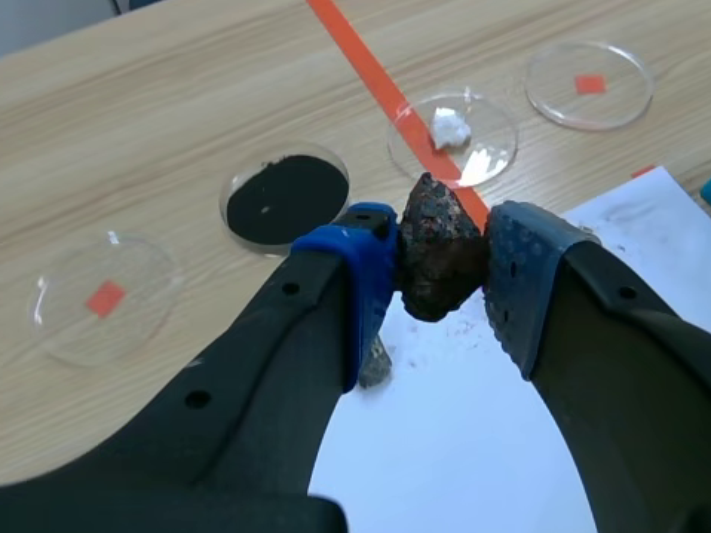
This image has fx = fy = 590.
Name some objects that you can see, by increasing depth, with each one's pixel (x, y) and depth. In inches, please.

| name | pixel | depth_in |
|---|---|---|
| small gray rock | [376, 367] | 12.2 |
| clear petri dish | [98, 303] | 14.2 |
| clear petri dish | [278, 195] | 15.6 |
| white cotton piece | [449, 128] | 15.9 |
| clear petri dish | [493, 146] | 16.1 |
| clear petri dish | [581, 85] | 17.2 |

